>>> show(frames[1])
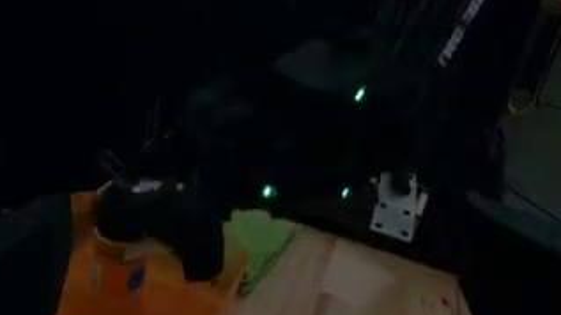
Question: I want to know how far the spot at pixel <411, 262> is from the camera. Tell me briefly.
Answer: The depth at the spot at pixel <411, 262> is 70.7cm.

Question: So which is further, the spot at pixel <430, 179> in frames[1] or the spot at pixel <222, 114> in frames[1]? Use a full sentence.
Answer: Of the pair the spot at pixel <430, 179> in frames[1] and the spot at pixel <222, 114> in frames[1], the one farther out is the spot at pixel <430, 179> in frames[1].

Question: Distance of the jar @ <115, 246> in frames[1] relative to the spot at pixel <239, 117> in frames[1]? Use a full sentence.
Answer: As the crow flies, the spot at pixel <239, 117> in frames[1] to the jar @ <115, 246> in frames[1] is 15.9cm.

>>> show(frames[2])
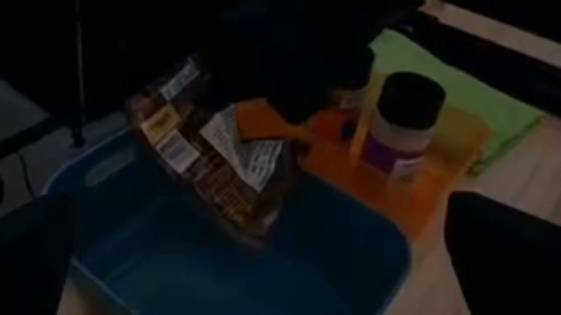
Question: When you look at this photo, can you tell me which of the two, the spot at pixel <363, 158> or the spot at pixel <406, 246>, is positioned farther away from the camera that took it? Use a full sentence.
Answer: From the camera's viewpoint, the farther of the spot at pixel <363, 158> and the spot at pixel <406, 246> is the spot at pixel <363, 158>.

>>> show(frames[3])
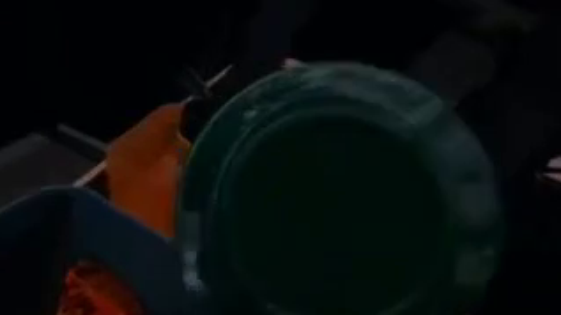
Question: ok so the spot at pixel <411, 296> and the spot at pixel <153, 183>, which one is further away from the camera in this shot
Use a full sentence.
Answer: In this photo, of the spot at pixel <411, 296> and the spot at pixel <153, 183>, the more distant one is the spot at pixel <153, 183>.

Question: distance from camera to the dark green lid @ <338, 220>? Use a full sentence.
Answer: The dark green lid @ <338, 220> has a depth from the camera of 8.1cm.

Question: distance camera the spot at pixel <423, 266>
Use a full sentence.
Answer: The spot at pixel <423, 266> lies at roughly 8.1cm from the camera.

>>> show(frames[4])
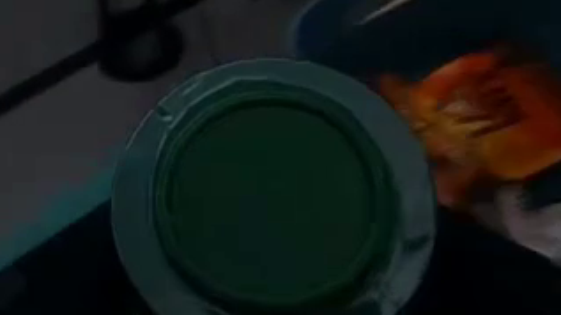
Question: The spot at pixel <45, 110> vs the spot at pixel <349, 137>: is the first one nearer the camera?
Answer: no

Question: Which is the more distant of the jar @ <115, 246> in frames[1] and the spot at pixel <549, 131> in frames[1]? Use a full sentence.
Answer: Ranking the jar @ <115, 246> in frames[1] and the spot at pixel <549, 131> in frames[1] by depth, the farther comes out as the spot at pixel <549, 131> in frames[1].

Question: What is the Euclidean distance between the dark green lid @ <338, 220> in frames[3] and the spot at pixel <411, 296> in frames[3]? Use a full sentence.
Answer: The segment joining the dark green lid @ <338, 220> in frames[3] and the spot at pixel <411, 296> in frames[3] has a length of 1.4cm.

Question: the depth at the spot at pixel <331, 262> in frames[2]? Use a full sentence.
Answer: The estimated depth of the spot at pixel <331, 262> in frames[2] from the camera is 40.3cm.

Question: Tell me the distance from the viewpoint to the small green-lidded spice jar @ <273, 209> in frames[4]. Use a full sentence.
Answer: The small green-lidded spice jar @ <273, 209> in frames[4] lies at roughly 7.9cm from the camera.

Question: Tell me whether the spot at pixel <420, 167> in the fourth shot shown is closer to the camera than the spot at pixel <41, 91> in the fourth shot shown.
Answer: yes

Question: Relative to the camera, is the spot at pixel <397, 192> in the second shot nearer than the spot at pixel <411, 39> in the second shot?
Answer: yes

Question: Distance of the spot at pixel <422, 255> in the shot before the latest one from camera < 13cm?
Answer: yes

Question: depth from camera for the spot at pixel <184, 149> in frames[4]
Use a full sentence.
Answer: The spot at pixel <184, 149> in frames[4] appears at a camera distance of 7.9cm.

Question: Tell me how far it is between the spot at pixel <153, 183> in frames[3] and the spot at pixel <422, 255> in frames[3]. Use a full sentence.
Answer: The real-world distance between the spot at pixel <153, 183> in frames[3] and the spot at pixel <422, 255> in frames[3] is approximately 43.8cm.

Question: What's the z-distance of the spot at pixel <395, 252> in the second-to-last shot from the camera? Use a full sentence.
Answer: The camera sees the spot at pixel <395, 252> in the second-to-last shot at a depth of 8.1cm.

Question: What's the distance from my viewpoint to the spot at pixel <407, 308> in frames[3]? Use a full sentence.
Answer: The estimated depth of the spot at pixel <407, 308> in frames[3] from the camera is 8.1cm.

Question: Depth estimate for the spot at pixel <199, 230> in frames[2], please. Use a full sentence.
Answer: The distance from the camera to the spot at pixel <199, 230> in frames[2] is 44.0cm.

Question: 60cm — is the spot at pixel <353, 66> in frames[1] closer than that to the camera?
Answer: yes

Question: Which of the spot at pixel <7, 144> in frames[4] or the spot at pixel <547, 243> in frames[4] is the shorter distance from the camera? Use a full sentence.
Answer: Of the spot at pixel <7, 144> in frames[4] and the spot at pixel <547, 243> in frames[4], the lower depth value goes to the spot at pixel <547, 243> in frames[4].

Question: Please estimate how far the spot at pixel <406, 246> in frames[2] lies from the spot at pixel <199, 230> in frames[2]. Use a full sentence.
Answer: The 3D distance between the spot at pixel <406, 246> in frames[2] and the spot at pixel <199, 230> in frames[2] comes to 16.1cm.

